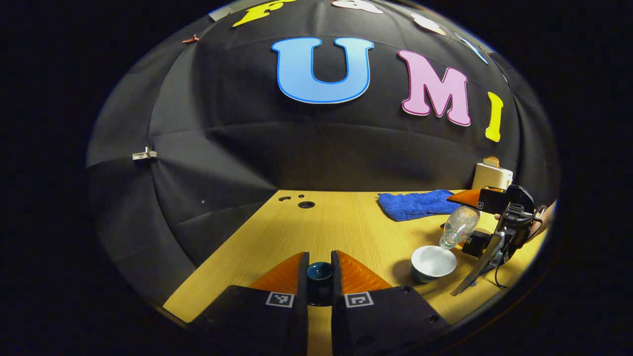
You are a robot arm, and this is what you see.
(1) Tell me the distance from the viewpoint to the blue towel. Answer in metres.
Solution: 0.421
